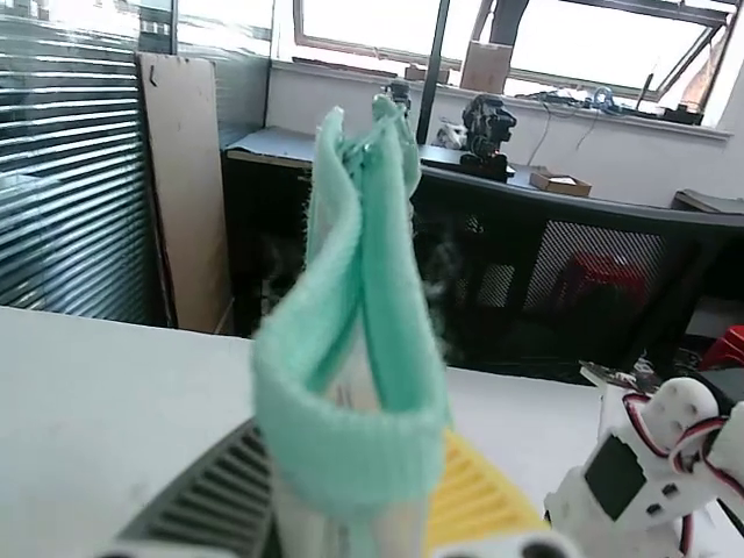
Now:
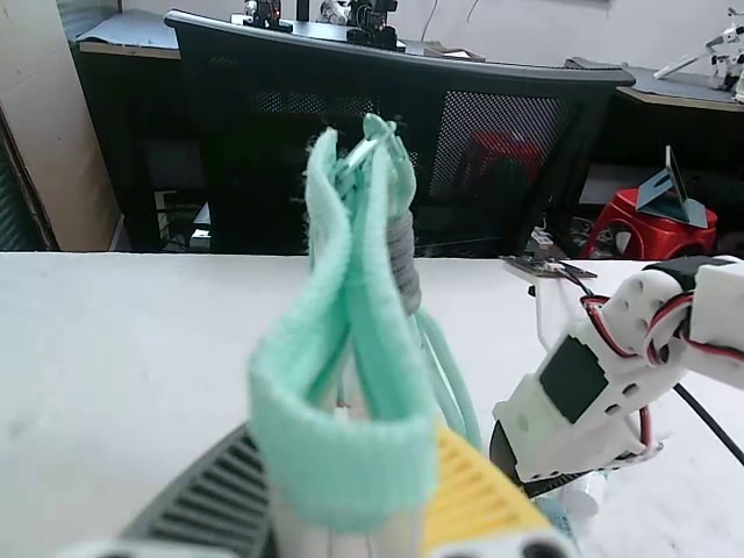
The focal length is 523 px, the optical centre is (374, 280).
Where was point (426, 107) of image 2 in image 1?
[527, 230]
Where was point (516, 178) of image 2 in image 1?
[617, 305]
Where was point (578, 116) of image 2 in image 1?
[685, 251]
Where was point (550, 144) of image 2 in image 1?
[654, 275]
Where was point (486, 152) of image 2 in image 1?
[586, 277]
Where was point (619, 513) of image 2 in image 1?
out of view
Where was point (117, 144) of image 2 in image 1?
[242, 237]
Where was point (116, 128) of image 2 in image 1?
[243, 223]
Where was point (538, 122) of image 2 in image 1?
[642, 253]
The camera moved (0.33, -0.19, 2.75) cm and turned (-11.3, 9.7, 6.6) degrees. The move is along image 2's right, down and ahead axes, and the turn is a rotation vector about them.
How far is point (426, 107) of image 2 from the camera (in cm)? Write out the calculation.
In image 1: (527, 230)
Lens distortion: small
With the camera's turn undone = (527, 230) rotated by (11.3, -9.7, -6.6) degrees = (426, 113)
Shift in y = 113 - 107 = 6 px, too small to triangulate
Estimated depth: about 61.4 cm
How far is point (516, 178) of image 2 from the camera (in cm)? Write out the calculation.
In image 1: (617, 305)
Lens distortion: small
With the camera's turn undone = (617, 305) rotated by (11.3, -9.7, -6.6) degrees = (514, 181)
Shift in y = 181 - 178 = 3 px, too small to triangulate
Estimated depth: about 71.6 cm
